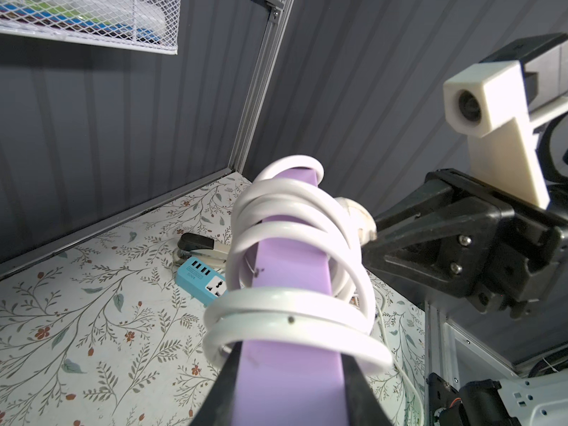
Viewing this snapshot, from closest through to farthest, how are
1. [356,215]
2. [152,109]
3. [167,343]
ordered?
[356,215]
[167,343]
[152,109]

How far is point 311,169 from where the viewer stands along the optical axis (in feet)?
0.534

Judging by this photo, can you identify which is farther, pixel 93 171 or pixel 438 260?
pixel 93 171

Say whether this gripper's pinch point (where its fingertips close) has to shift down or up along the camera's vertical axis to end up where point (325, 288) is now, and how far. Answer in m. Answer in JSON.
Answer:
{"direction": "up", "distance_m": 0.024}

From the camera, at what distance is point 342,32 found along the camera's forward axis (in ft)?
1.805

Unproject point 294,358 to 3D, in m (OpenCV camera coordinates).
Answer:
(0.003, 0.038, 0.067)

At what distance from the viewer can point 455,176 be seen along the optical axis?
0.588 ft

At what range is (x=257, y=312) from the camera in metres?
0.072

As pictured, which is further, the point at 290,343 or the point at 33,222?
the point at 33,222

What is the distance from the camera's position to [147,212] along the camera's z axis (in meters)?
0.545

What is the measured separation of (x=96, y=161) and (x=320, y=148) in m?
0.510

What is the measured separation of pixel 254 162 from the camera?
808 mm

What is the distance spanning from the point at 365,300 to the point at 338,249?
24 mm

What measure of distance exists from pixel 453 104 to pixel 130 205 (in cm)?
61.3

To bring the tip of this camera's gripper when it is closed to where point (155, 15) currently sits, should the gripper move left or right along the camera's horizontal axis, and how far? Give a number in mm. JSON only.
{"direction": "left", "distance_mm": 145}

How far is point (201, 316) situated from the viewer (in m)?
0.434

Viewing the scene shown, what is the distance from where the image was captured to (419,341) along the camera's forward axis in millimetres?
588

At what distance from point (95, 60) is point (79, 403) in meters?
0.431

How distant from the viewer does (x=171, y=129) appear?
1.734ft

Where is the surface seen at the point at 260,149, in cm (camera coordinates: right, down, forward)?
(-7.7, -19.2, 77.9)

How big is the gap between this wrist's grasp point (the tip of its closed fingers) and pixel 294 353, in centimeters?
3.0

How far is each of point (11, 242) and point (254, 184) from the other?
50.3 cm

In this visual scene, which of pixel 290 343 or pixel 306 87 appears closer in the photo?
pixel 290 343

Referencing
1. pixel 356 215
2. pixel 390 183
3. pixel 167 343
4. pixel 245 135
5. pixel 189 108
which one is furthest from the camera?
pixel 245 135

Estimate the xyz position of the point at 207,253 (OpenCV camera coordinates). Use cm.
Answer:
(-15.6, 7.7, 48.8)

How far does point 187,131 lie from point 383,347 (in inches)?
23.82

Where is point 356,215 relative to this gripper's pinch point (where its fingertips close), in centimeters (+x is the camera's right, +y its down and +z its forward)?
(4.4, -4.9, 5.5)
